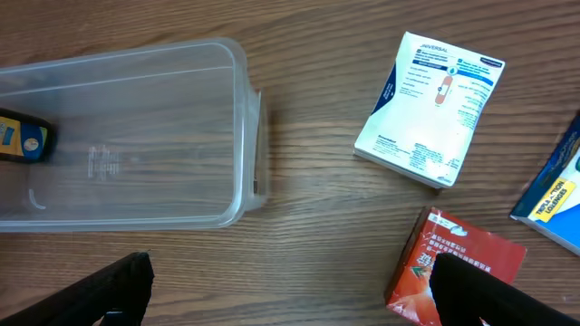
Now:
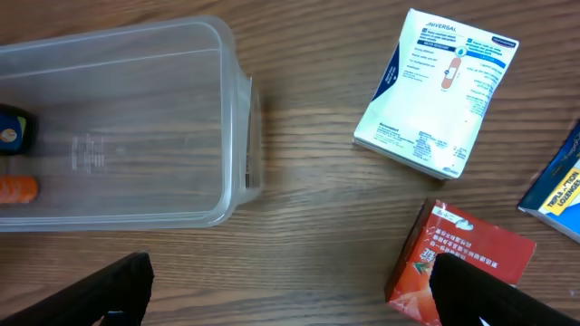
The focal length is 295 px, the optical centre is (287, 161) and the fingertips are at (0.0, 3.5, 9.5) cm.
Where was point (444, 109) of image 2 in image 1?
[438, 122]
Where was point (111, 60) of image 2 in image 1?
[130, 76]
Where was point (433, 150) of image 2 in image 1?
[428, 160]
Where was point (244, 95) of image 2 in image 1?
[253, 109]
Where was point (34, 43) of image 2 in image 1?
[63, 61]
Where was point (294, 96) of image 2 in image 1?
[299, 110]
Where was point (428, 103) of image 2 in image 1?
[423, 117]
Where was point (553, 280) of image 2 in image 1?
[545, 286]
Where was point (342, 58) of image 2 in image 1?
[343, 75]
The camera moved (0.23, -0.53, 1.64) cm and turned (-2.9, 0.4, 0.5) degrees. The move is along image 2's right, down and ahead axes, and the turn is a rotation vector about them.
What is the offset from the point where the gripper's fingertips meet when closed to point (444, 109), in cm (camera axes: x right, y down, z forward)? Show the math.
Same point in image 1: (438, 122)
Lens distortion: small
Corrected for the turn = (438, 122) rotated by (2.9, -0.4, -0.5) degrees = (436, 106)
Shift in x = 436 − 444 = -8 px, too small to triangulate
Estimated depth ≈ 21.0 cm
Right of the camera ≈ 11.3 cm
Down from the camera ≈ -3.8 cm
Offset = (right, down, depth) − fingertips = (11.3, -3.8, 21.0) − (0.0, 3.5, 9.5) = (11.3, -7.3, 11.5) cm
Between the fingers? no
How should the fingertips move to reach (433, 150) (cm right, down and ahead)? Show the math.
Same point in image 1: (428, 160)
Lens distortion: small
Corrected for the turn = (428, 160) rotated by (2.9, -0.4, -0.5) degrees = (426, 144)
Shift in x = 426 − 433 = -7 px, too small to triangulate
Estimated depth ≈ 20.9 cm
Right of the camera = (x − centre x) × depth / focal length = (433 − 287) × 20.9 / 295 = 10.3 cm
Down from the camera = (y − centre y) × depth / focal length = (150 − 161) × 20.9 / 295 = -0.8 cm
Offset = (right, down, depth) − fingertips = (10.3, -0.8, 20.9) − (0.0, 3.5, 9.5) = (10.3, -4.3, 11.4) cm
Between the fingers? no
